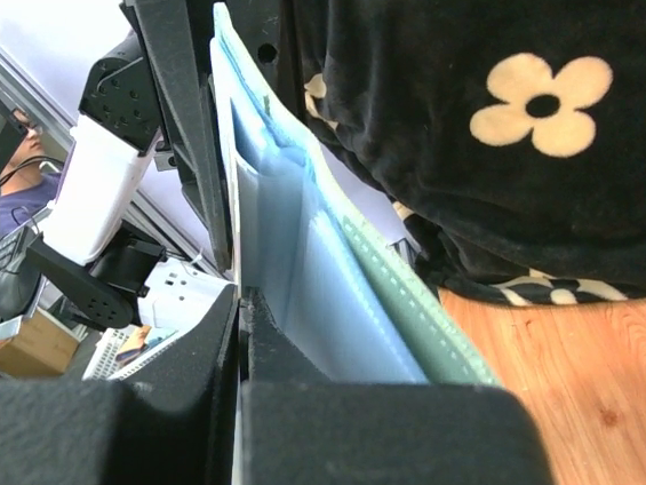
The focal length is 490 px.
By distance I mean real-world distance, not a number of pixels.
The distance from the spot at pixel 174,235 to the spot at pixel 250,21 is 0.63m.
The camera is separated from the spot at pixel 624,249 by 0.48m.
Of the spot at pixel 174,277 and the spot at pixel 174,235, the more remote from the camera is the spot at pixel 174,235.
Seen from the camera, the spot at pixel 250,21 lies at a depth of 0.19m.
